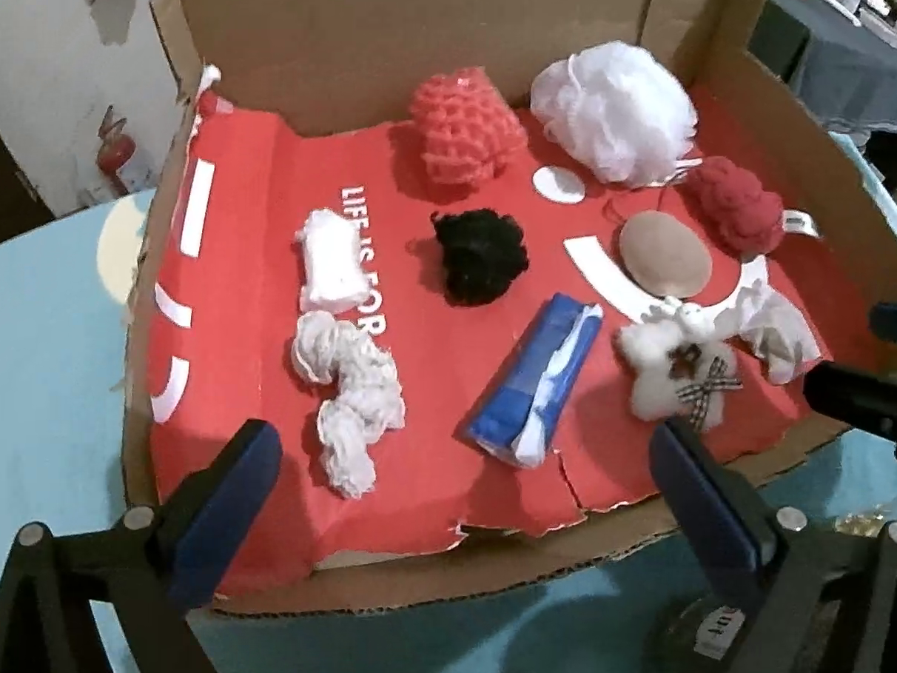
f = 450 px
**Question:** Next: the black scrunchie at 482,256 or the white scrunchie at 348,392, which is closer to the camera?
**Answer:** The white scrunchie.

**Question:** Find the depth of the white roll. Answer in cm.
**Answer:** 19.6 centimetres.

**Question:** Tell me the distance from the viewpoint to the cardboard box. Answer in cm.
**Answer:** 21.2 centimetres.

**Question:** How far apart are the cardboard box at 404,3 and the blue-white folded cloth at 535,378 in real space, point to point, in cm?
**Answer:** 20.6 centimetres.

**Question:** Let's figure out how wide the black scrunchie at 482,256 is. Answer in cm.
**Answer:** 3.9 centimetres.

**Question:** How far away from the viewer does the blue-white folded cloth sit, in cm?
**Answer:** 17.2 centimetres.

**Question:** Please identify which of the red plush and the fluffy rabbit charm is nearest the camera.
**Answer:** The fluffy rabbit charm.

